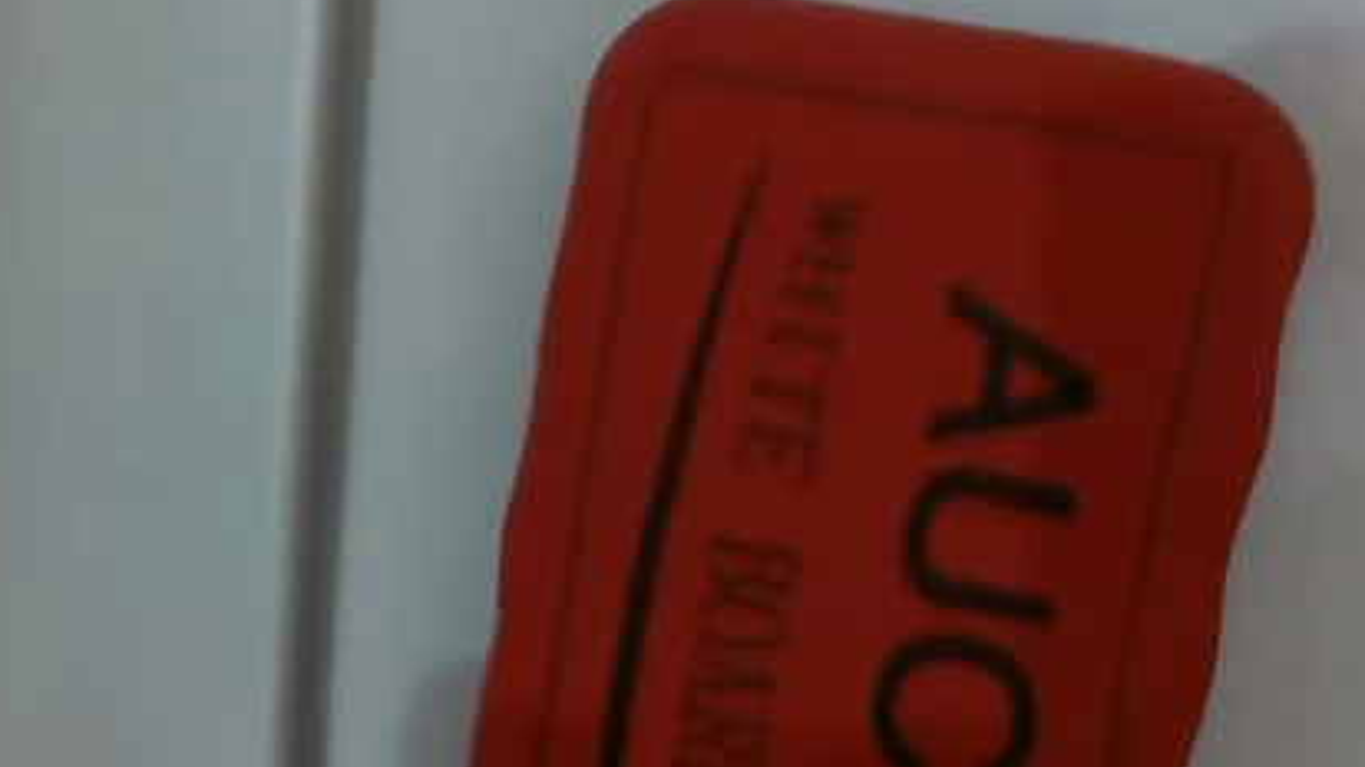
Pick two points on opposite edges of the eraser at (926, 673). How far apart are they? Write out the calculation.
True span ≈ 5.2 cm
Endpoints: (501, 594), (1199, 725)
Span in pixels = √((1199 − 501)² + (725 − 594)²) = 710 px
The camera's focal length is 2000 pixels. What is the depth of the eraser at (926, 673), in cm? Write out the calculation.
Distance from the camera = focal length × true span ÷ span in pixels = 2000 × 5.2 ÷ 710 = 14.6 cm
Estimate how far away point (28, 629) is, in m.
0.171
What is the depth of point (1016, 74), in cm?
13.9
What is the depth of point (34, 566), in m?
0.171
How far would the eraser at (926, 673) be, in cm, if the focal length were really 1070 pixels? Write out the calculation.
Distance from the camera = focal length × true span ÷ span in pixels = 1070 × 5.2 ÷ 710 = 7.8 cm
